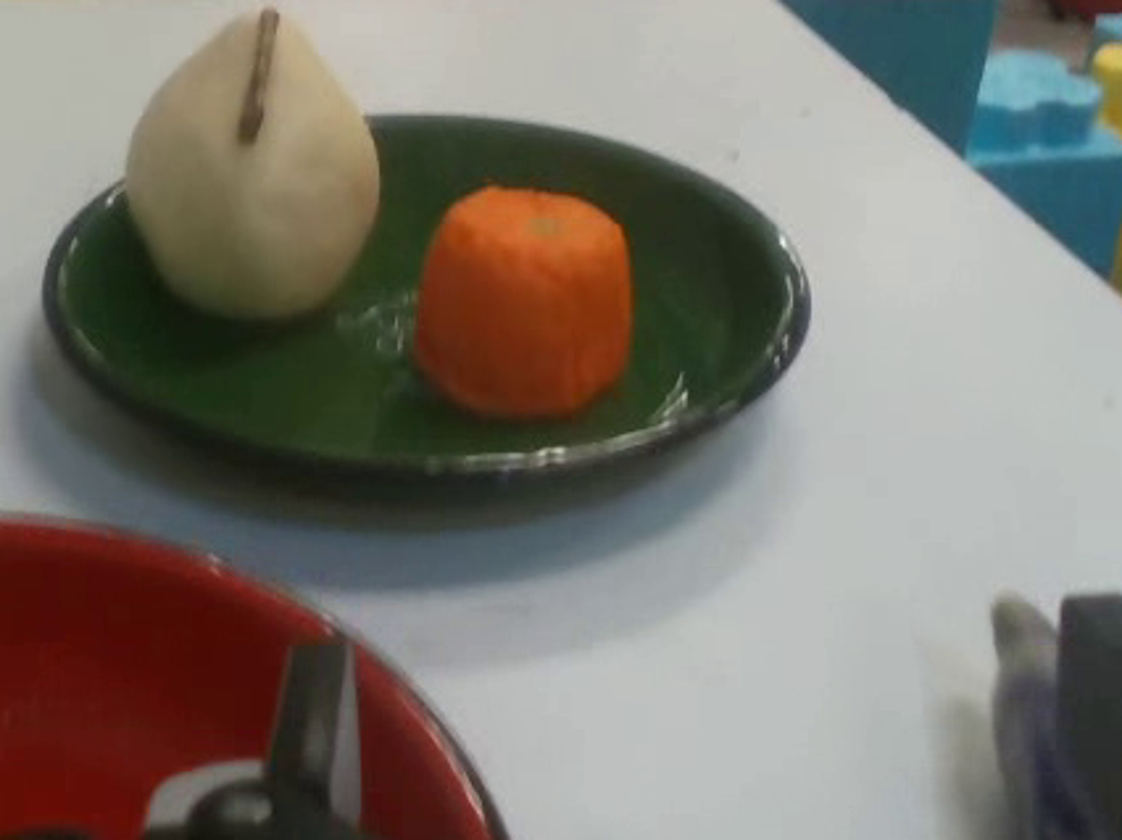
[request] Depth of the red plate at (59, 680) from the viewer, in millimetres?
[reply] 349mm
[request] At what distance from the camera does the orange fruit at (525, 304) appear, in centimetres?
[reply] 43.9cm
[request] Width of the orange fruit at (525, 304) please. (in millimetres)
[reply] 61mm
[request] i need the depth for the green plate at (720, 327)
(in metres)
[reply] 0.485m
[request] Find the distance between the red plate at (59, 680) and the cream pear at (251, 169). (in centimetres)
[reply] 17.0cm
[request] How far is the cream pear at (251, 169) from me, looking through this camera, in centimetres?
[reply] 45.7cm
